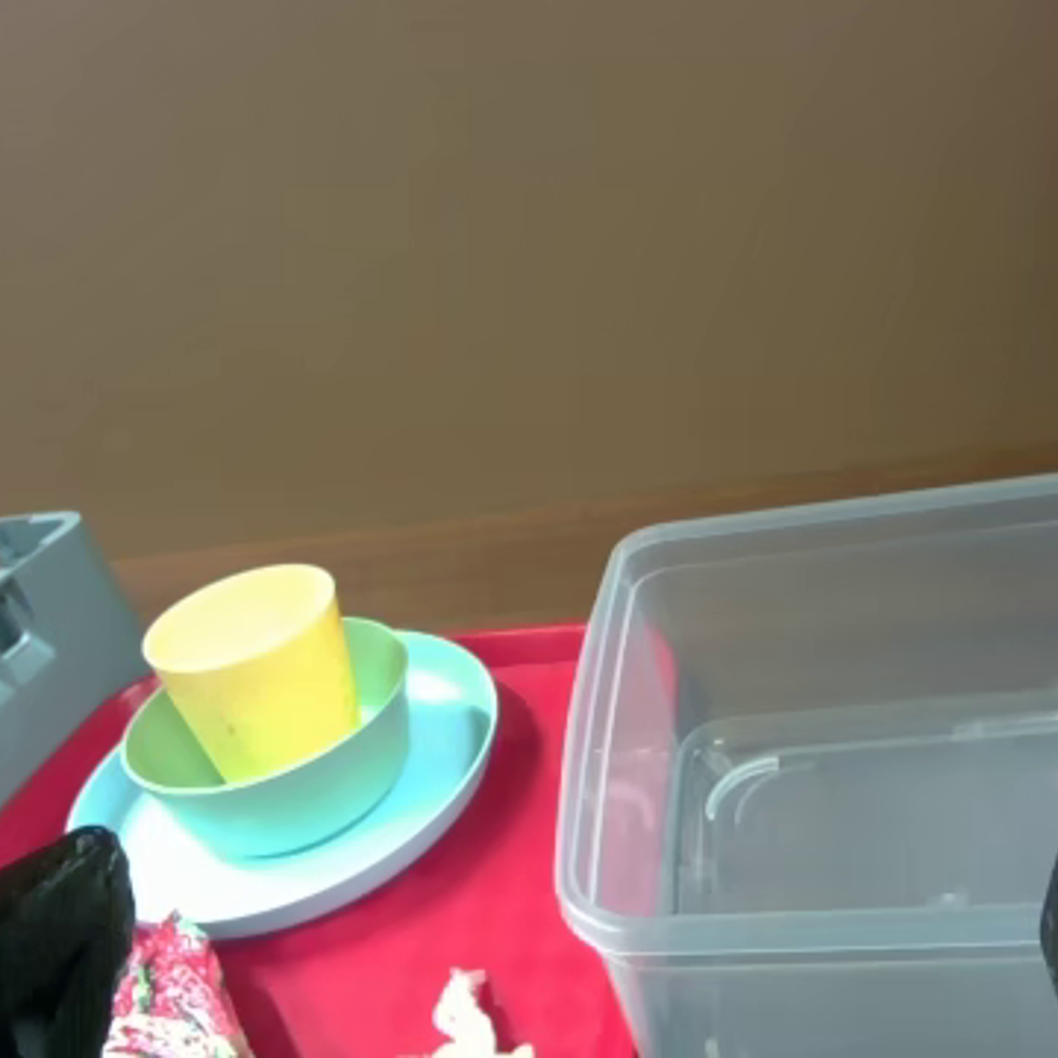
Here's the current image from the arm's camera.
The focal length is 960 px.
(1) What does the yellow cup located at (248, 648) measure across? In mm, please. Format: JSON
Solution: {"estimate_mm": 64}
